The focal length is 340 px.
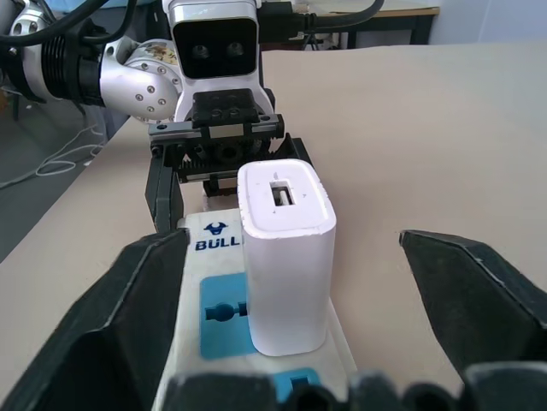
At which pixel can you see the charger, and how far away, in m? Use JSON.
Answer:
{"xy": [285, 266], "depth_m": 0.093}

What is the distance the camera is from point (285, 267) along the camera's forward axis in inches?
3.67

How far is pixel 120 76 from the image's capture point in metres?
0.26

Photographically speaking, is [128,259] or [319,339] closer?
[128,259]

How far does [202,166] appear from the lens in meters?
0.20

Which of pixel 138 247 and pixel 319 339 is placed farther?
pixel 319 339

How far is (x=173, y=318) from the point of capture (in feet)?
0.29

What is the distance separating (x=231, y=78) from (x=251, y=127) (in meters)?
0.04

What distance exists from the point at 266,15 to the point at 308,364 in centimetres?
18.2

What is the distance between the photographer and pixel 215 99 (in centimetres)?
19.3

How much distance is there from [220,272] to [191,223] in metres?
0.03

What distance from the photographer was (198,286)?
132mm

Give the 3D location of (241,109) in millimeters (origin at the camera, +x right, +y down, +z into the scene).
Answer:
(-15, -52, 185)

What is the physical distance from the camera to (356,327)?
14.3 cm

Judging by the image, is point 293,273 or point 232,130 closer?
point 293,273

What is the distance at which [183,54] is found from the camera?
175mm

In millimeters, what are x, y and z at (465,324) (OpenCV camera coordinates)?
(44, 27, 74)

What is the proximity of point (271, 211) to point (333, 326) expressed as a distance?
0.05m
